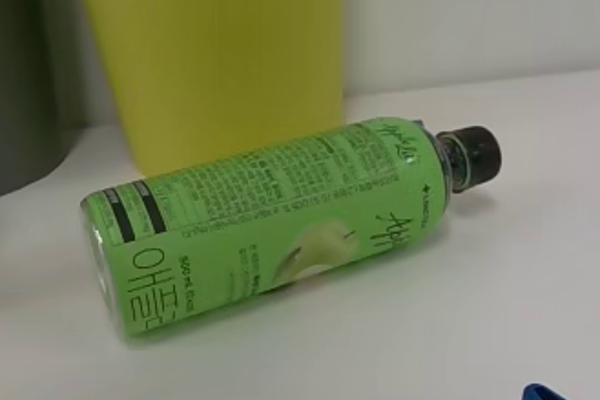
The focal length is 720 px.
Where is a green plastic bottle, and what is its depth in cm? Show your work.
Location: (289, 225)
Edges: (280, 145), (316, 275)
Size in pixels = √((316 − 280)² + (275 − 145)²) = 135 px
Actual size ≈ 6.1 cm
Depth = focal length × actual size ÷ size in pixels = 720 × 6.1 ÷ 135 = 32.5 cm
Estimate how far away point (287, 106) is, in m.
0.466
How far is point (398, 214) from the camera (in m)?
0.327
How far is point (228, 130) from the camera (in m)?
0.460
